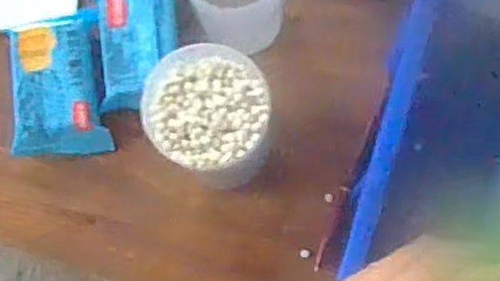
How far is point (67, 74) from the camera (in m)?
0.414
